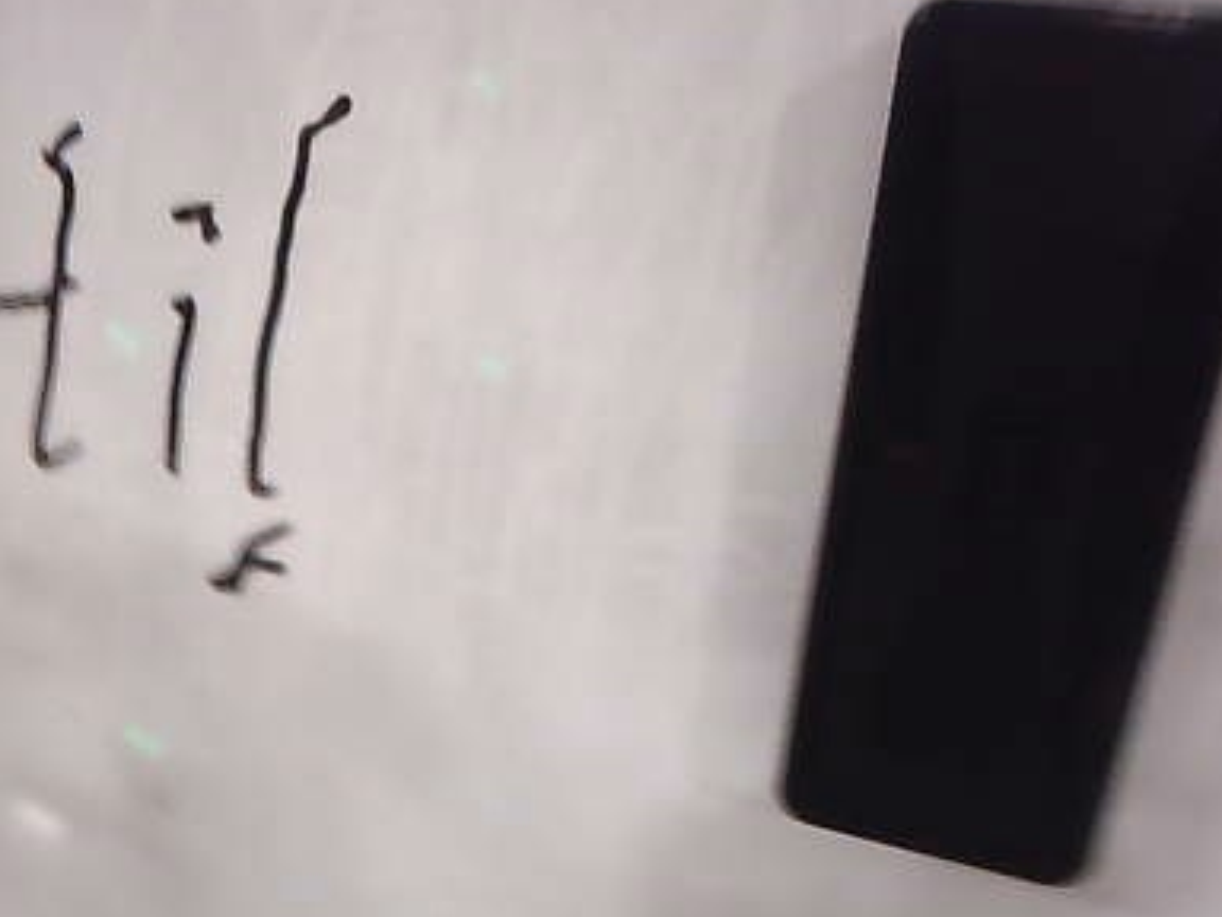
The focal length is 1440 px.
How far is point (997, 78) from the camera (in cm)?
19.3
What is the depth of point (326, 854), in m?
0.31
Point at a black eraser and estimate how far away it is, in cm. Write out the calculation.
Location: (1042, 434)
Edges: (918, 853), (1113, 6)
Span in pixels = √((1113 − 918)² + (853 − 6)²) = 869 px
Real span ≈ 12.5 cm
Distance from the camera = focal length × real span / span in pixels = 1440 × 12.5 / 869 = 20.7 cm
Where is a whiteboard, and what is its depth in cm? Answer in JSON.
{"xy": [510, 816], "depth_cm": 28.7}
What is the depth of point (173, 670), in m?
0.31
